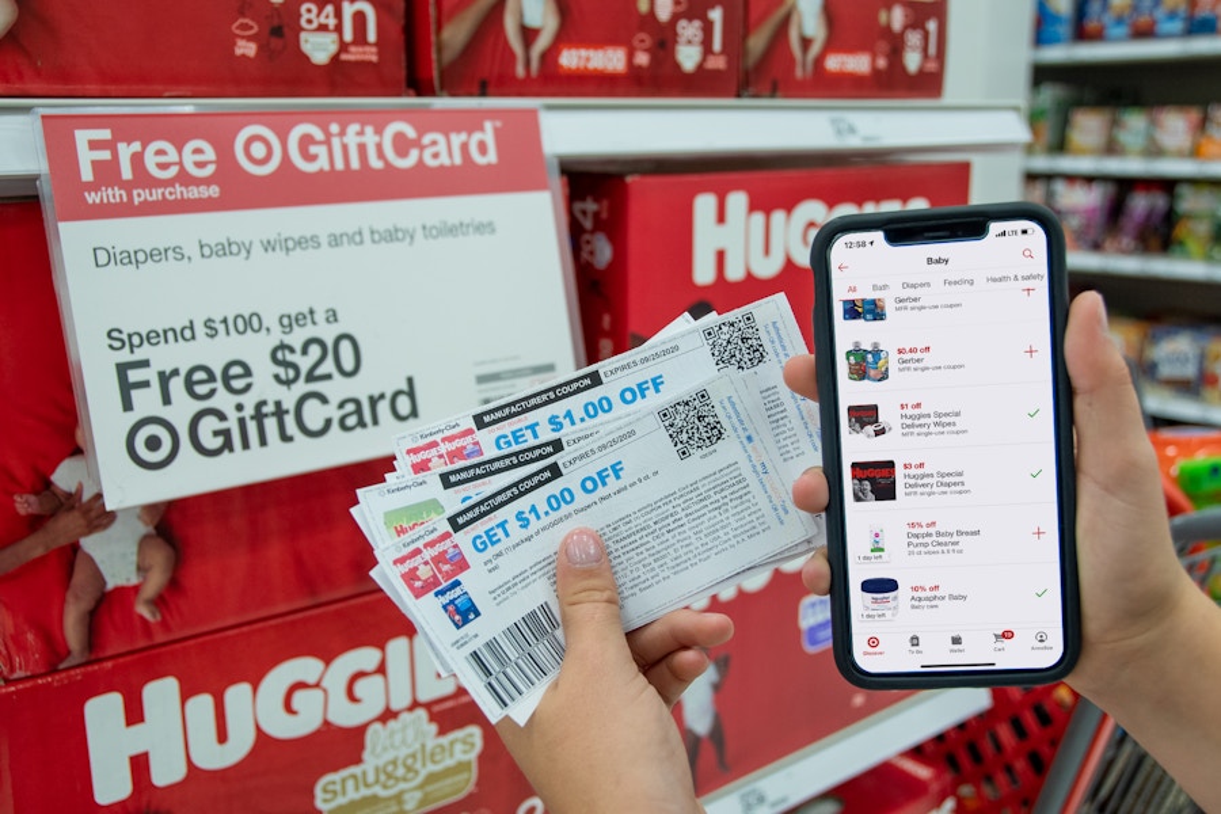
What's the z-distance of the stack of coupons from the camera? Tell me briefly. Answer: It's roughly 46.4 cm from the lens.
Distance of the black phone case from the lens? Tell me briefly. Answer: 48.1 cm, roughly.
I need the actual distance from the smartphone @ [948, 444] to the black phone case @ [835, 418], not the on-screen one. Tell me briefly. Answer: My estimate is 3.9 cm.
Camera distance of the smartphone? Tell me briefly. Answer: It's about 48.0 cm away.
Work out how far the point at [250, 263] is from the camera's viewpoint. Tell me briefly. Answer: 48.4 cm, roughly.
How far is the point at [478, 569] from where the picture was taken? Tell me briefly. Answer: Somewhere near 45.2 cm.
The point at [250, 263] and the stack of coupons @ [608, 474]: distance? Tell me briefly. Answer: Roughly 14.1 cm in a straight line.
From where this photo was taken, how far away is the point at [316, 345]? Tell me briefly. Answer: That's 49.9 cm.
